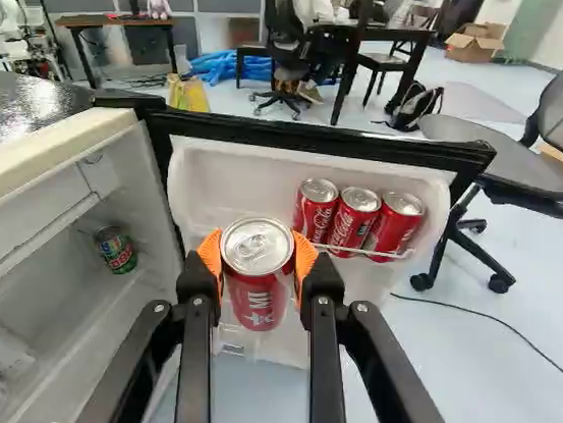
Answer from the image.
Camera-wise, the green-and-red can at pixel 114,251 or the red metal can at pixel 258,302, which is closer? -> The red metal can
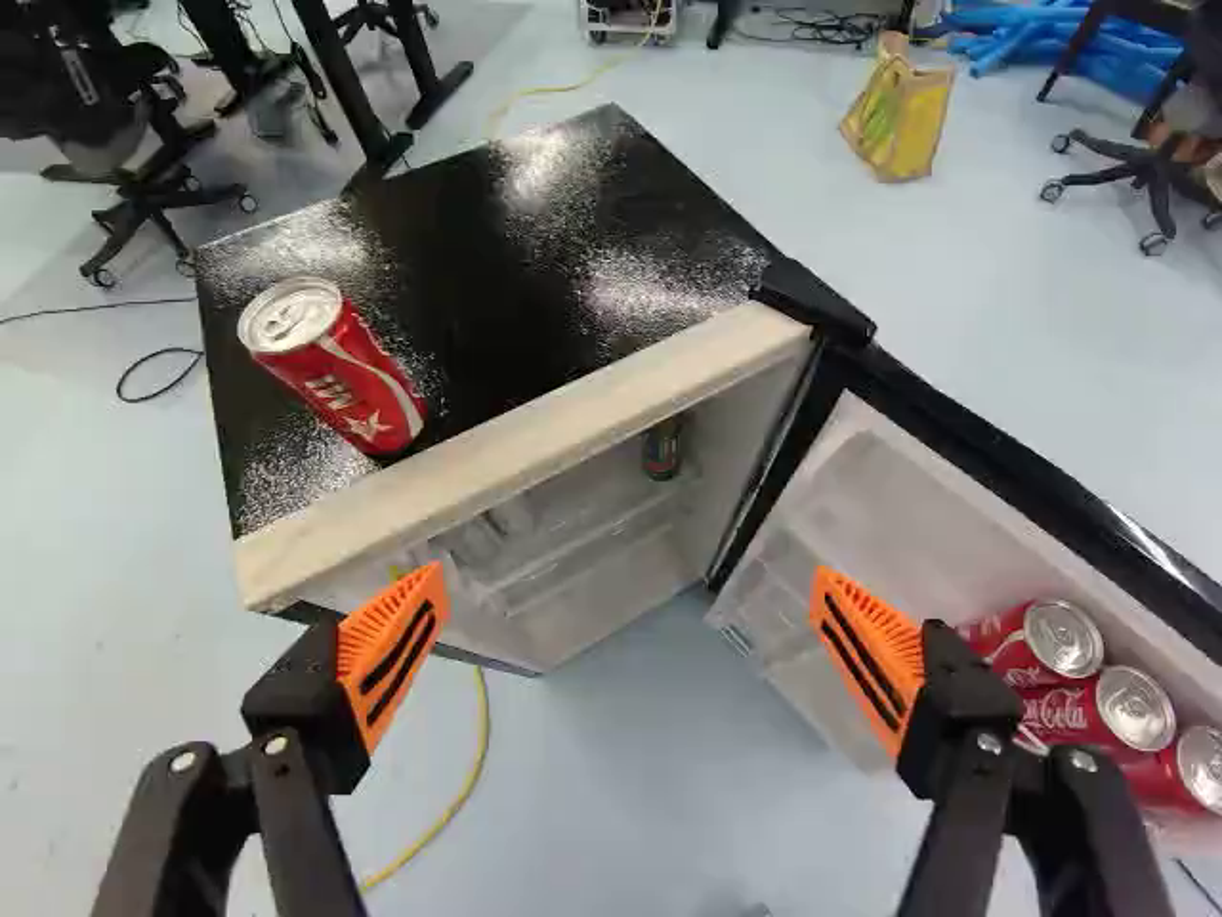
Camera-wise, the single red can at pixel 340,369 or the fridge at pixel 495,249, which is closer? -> The single red can
